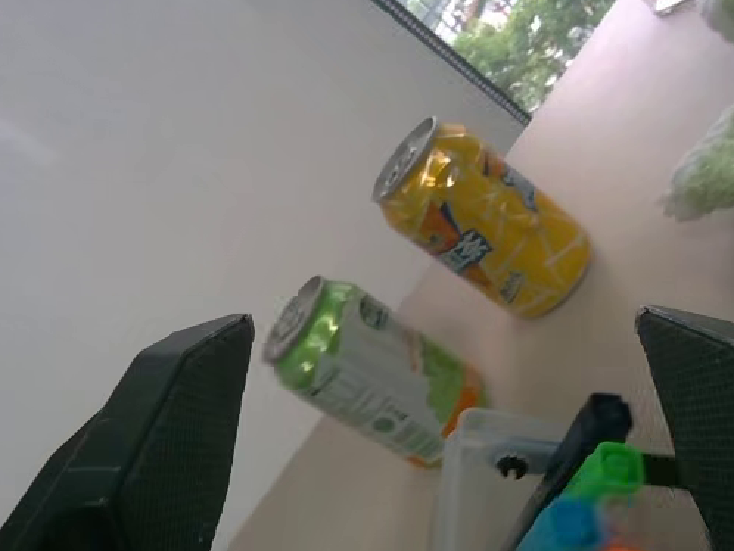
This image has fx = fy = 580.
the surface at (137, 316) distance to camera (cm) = 55.5
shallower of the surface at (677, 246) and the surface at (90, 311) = surface at (677, 246)
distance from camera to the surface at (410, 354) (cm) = 28.1
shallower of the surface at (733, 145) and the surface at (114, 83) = surface at (733, 145)
